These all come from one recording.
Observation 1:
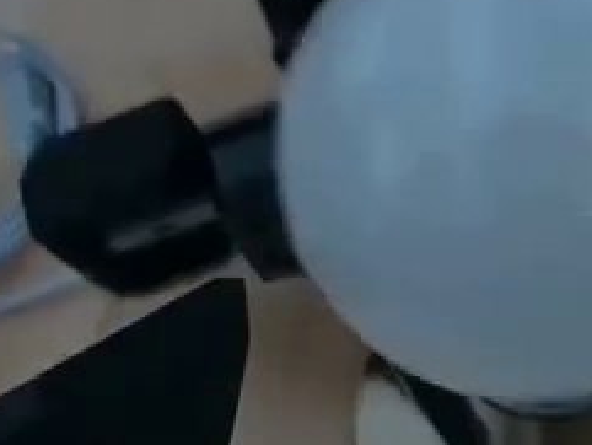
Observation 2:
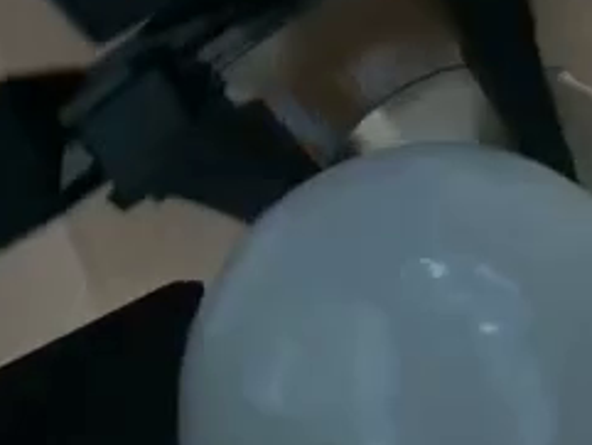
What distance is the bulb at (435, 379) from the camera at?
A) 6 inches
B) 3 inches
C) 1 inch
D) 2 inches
B
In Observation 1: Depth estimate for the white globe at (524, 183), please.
4 inches
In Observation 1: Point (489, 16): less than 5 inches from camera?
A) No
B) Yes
B
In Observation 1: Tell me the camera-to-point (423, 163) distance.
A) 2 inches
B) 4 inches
B
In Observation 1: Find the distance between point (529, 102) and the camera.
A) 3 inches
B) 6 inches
A
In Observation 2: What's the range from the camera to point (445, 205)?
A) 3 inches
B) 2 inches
A
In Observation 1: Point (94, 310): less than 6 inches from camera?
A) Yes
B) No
B
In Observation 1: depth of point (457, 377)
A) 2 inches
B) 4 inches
B
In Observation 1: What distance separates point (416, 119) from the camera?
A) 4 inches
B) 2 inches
A
